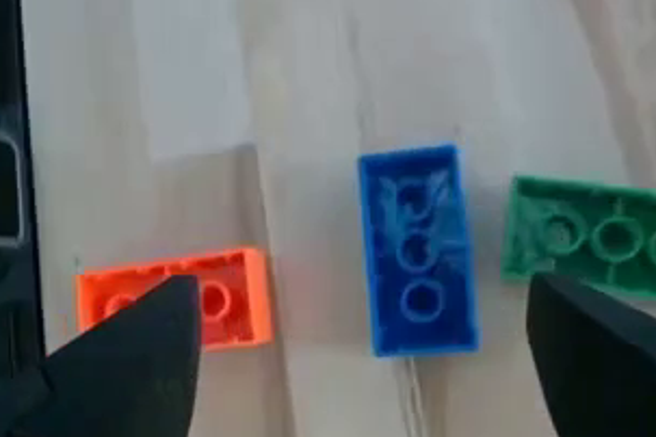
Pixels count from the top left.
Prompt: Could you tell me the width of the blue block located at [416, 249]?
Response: 1.3 in

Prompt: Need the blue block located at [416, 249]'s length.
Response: 2.5 in

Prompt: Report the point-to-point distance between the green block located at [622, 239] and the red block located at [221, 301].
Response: 5.1 in

